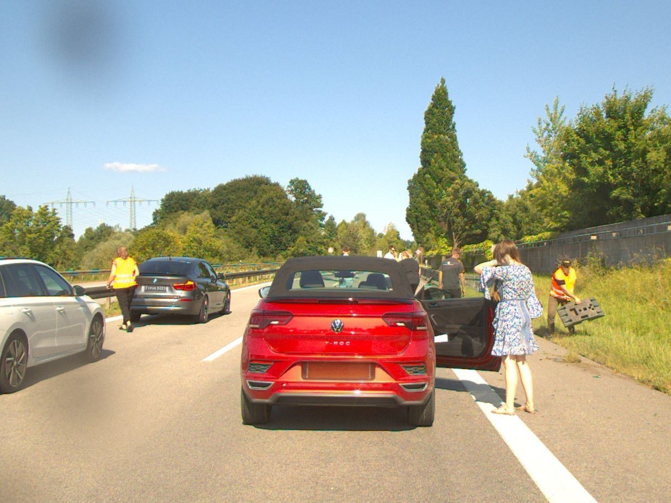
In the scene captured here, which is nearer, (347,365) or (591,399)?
(347,365)

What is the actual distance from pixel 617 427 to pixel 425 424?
72.2 inches

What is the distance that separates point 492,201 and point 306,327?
46.7m

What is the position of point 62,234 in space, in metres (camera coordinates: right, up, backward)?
(-25.04, 1.50, -75.23)

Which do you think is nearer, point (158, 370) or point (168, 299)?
point (158, 370)

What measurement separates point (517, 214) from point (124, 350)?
41010 mm

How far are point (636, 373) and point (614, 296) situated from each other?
39.9ft

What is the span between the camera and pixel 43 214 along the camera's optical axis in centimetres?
7212

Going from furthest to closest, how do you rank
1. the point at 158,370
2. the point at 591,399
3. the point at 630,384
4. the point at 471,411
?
1. the point at 158,370
2. the point at 630,384
3. the point at 591,399
4. the point at 471,411

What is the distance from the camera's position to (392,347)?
6.88m

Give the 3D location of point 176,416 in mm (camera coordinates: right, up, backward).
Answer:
(-1539, -1519, -7857)

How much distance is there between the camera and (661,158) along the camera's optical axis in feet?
70.4

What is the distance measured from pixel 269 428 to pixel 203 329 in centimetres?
1047

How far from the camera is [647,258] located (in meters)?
24.3

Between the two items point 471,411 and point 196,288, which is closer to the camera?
point 471,411

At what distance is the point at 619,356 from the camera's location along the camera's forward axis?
39.3 feet

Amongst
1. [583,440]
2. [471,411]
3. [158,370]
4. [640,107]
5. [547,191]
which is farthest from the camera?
[547,191]

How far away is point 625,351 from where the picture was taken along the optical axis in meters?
11.9

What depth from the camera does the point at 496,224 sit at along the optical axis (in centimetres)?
5214

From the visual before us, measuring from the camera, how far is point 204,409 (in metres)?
8.22

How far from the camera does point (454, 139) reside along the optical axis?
211ft

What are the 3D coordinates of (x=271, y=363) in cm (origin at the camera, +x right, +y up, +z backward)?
(-54, -91, -682)

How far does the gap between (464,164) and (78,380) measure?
5717cm
